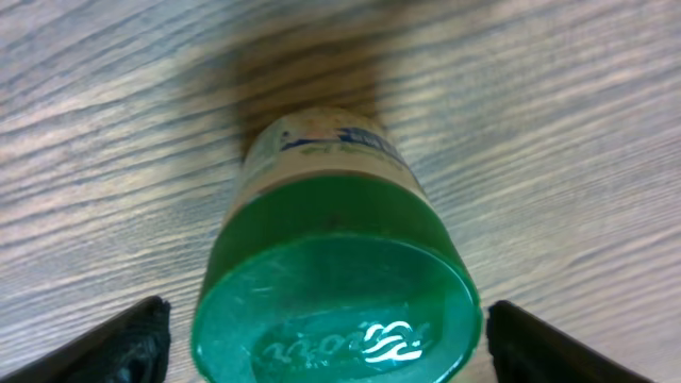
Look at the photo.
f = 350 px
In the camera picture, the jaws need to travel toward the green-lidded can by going up.
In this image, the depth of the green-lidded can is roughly 70 millimetres.
